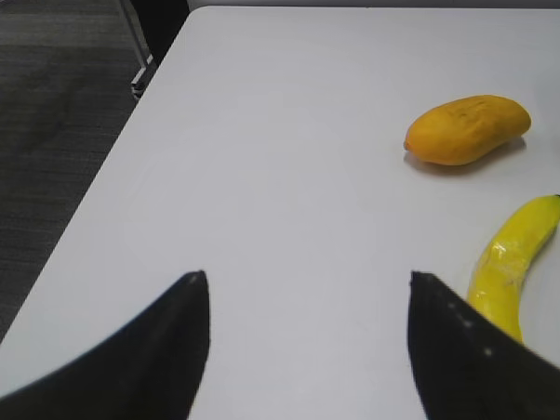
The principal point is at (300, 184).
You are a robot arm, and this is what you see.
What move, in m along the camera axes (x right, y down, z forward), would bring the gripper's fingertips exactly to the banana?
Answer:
(0.142, 0.022, 0.203)
